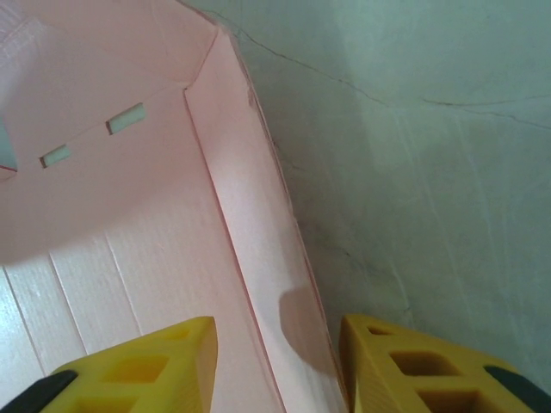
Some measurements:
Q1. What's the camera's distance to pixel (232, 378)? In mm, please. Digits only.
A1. 123

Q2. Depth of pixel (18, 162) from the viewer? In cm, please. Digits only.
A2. 15.2

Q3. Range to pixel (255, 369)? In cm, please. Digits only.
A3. 11.8

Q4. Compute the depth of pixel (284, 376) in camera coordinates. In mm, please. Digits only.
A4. 110

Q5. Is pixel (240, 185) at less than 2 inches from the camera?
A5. no

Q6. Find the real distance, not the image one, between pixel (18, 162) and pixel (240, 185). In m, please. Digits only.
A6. 0.118

